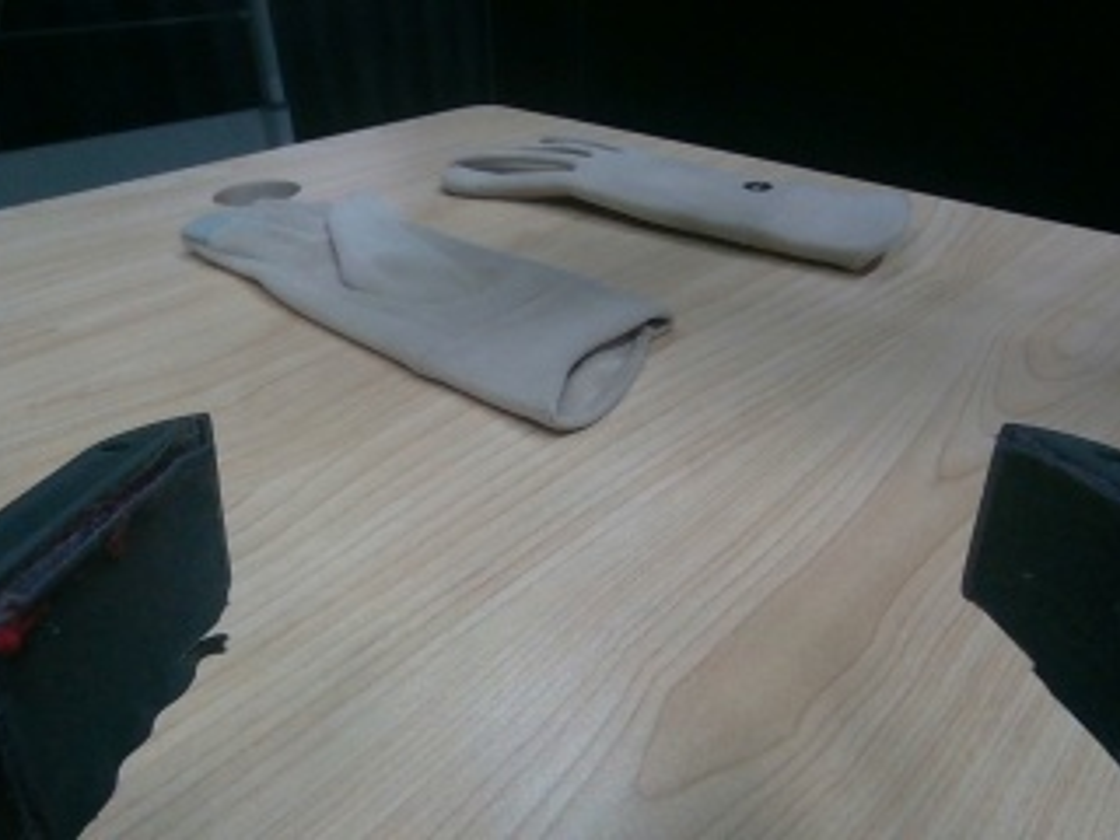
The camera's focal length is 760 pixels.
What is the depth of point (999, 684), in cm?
15.4
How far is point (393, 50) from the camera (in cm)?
174.1
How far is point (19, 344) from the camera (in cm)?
28.9
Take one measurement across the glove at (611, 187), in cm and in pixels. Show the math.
Real size ≈ 23.8 cm
Opposite edges: (456, 162), (898, 234)
Apparent size = √((898 − 456)² + (234 − 162)²) = 448 px
